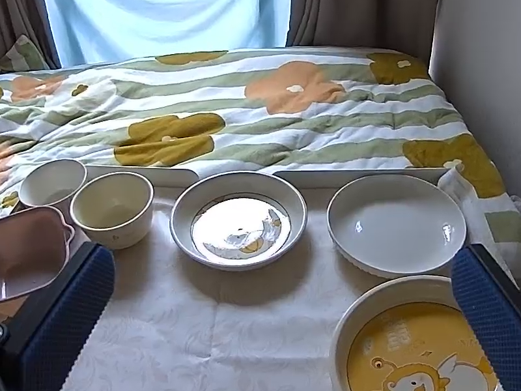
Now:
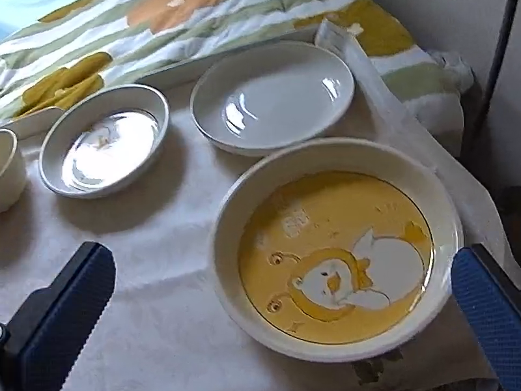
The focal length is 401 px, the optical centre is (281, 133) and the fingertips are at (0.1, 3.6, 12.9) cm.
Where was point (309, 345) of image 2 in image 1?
out of view
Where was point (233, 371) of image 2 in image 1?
out of view
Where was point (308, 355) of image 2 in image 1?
out of view
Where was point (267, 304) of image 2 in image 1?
out of view
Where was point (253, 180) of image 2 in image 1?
[374, 297]
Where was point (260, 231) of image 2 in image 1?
[368, 338]
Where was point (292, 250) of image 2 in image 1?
[392, 359]
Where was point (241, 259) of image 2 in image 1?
[349, 358]
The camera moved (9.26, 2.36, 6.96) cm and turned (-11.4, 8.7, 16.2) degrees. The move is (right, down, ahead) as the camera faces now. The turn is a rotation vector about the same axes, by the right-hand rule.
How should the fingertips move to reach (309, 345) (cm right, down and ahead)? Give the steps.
Same point in image 1: out of view, so can't triangulate
Estimated depth ≈ 25.1 cm
Right of the camera ≈ 2.0 cm
Down from the camera ≈ 14.8 cm
Offset = (right, down, depth) - fingertips = (2.0, 14.8, 25.1) - (0.1, 3.6, 12.9) = (1.9, 11.2, 12.2) cm
Would closing now pinch that exact spot? no
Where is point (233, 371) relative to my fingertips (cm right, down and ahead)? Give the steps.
Same point in image 1: out of view, so can't triangulate
Estimated depth ≈ 25.6 cm
Right of the camera ≈ -3.5 cm
Down from the camera ≈ 17.5 cm
Offset = (right, down, depth) - fingertips = (-3.5, 17.5, 25.6) - (0.1, 3.6, 12.9) = (-3.6, 13.9, 12.7) cm
Would closing now pinch that exact spot? no
